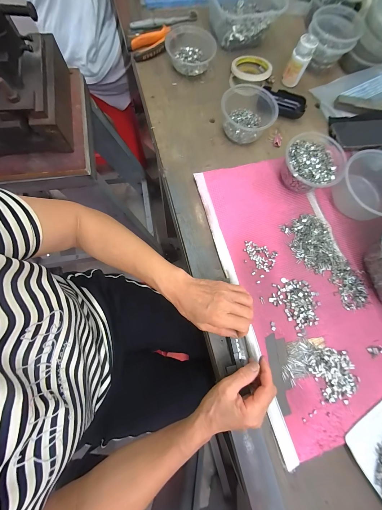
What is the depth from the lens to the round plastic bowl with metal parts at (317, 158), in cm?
41.4
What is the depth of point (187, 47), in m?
0.472
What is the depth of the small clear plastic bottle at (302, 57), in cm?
47.5
